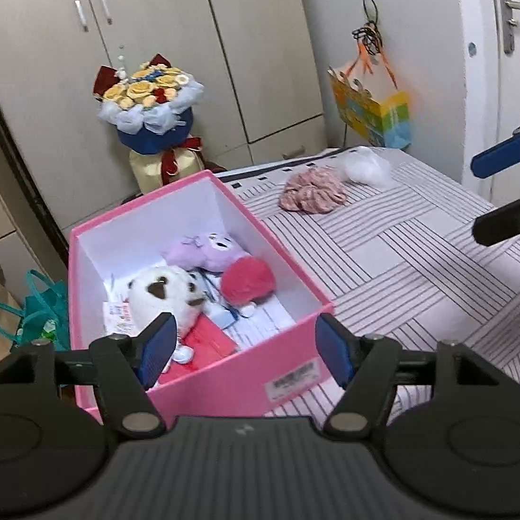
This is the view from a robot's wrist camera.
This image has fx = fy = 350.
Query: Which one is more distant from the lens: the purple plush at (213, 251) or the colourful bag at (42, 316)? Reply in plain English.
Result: Looks like the colourful bag.
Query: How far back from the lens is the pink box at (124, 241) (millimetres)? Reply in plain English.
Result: It's roughly 467 millimeters from the lens.
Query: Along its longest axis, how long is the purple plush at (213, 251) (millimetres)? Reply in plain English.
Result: About 96 millimeters.
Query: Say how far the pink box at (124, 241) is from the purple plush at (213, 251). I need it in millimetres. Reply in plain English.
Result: ~133 millimeters
